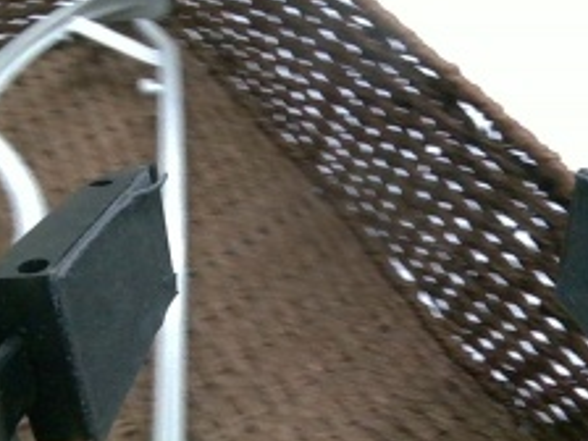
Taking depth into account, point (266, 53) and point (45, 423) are 0.260 metres apart.
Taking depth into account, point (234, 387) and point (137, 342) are 0.154 metres apart.
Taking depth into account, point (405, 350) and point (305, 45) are 0.154 metres apart.
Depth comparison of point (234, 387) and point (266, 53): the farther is point (266, 53).
